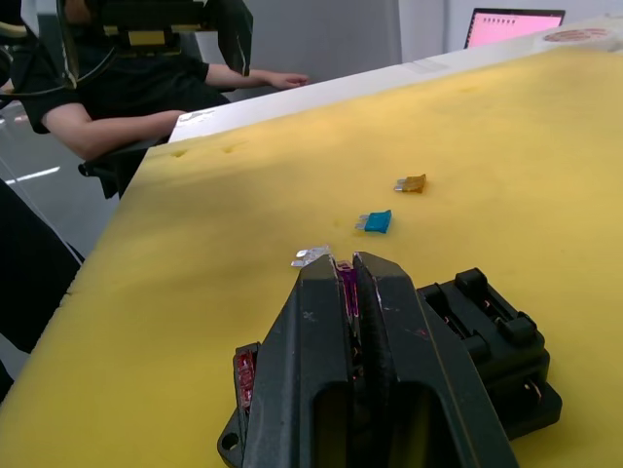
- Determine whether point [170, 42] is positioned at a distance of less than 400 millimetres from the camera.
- Yes.
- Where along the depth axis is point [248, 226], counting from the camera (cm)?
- ~24.8 centimetres.
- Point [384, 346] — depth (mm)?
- ~64 millimetres.
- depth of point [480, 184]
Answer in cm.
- ~24.4 centimetres.
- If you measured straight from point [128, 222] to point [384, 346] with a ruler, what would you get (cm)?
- ~27.3 centimetres.
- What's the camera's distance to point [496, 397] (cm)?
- ~11.3 centimetres.
